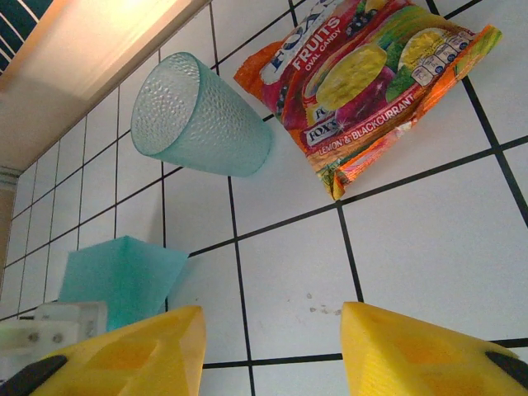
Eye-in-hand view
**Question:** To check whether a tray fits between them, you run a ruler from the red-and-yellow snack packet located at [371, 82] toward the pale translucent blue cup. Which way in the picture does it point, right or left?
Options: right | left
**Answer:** left

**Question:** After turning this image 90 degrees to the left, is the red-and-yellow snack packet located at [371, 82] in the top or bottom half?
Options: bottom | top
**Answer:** top

